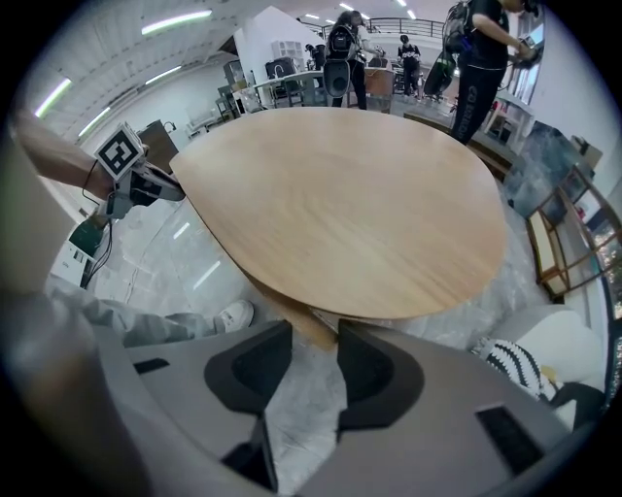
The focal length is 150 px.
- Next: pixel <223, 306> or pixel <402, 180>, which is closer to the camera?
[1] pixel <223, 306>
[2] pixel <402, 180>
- [2]
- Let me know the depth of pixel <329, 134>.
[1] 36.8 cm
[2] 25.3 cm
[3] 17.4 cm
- [3]
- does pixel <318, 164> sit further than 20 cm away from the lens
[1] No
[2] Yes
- [1]
